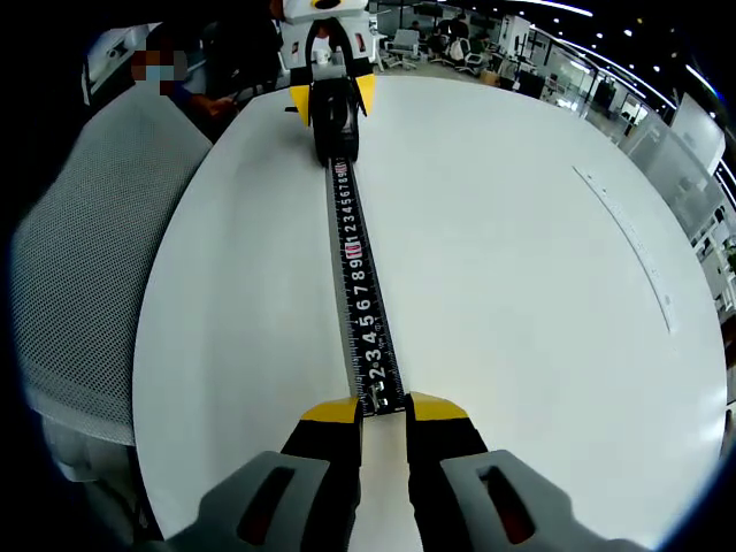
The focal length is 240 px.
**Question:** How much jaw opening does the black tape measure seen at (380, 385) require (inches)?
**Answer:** Looks like 1.0 inches.

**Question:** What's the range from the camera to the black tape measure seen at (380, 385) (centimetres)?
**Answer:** Estimated at 11.7 centimetres.

